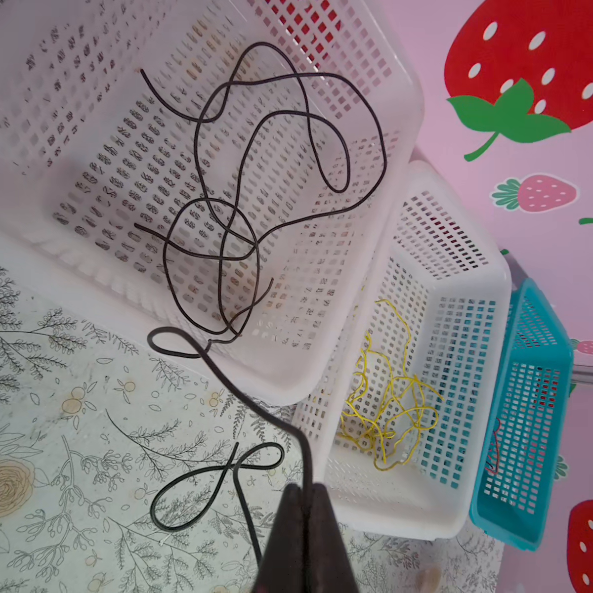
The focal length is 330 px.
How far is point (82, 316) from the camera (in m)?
0.18
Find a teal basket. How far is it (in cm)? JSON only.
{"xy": [532, 390], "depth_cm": 64.6}
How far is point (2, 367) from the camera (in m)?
0.24
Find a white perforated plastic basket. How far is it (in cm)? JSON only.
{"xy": [440, 273], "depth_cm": 50.6}
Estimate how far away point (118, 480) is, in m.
0.28
